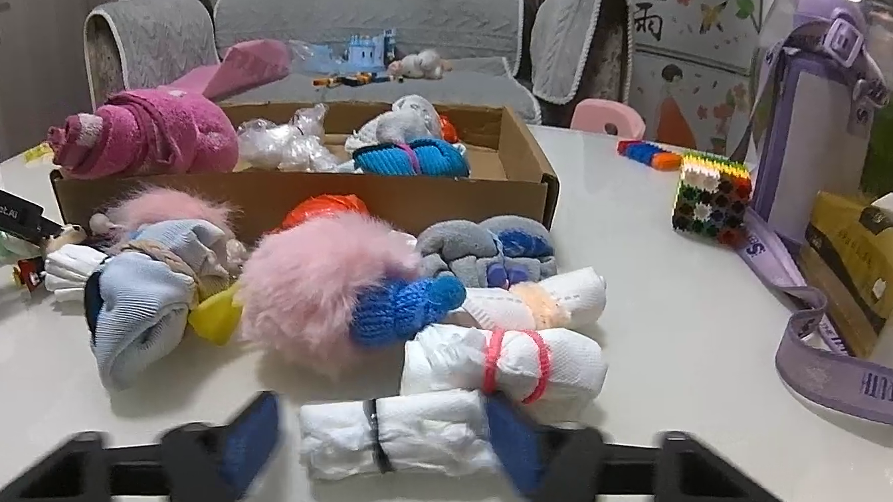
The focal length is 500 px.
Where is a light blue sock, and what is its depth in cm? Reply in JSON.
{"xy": [147, 305], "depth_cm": 15.7}
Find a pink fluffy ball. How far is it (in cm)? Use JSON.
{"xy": [319, 285], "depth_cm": 16.2}
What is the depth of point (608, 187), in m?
0.385
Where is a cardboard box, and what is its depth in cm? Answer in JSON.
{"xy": [269, 192], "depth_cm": 25.6}
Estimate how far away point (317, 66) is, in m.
1.445
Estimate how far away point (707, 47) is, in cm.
108.7
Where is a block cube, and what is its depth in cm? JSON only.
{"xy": [711, 202], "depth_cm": 28.3}
